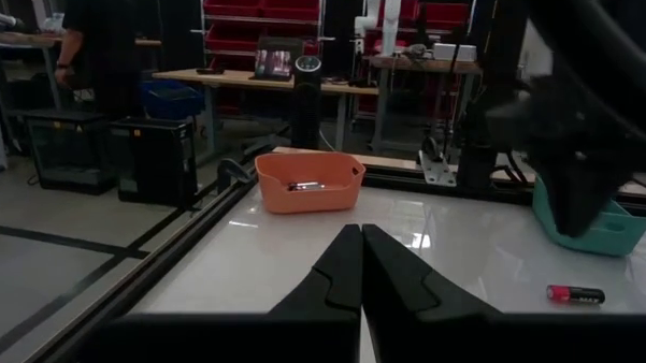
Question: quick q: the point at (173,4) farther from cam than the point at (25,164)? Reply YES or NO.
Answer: YES

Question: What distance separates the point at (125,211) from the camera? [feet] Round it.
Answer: 7

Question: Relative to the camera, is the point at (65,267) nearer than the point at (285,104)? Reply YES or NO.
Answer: YES

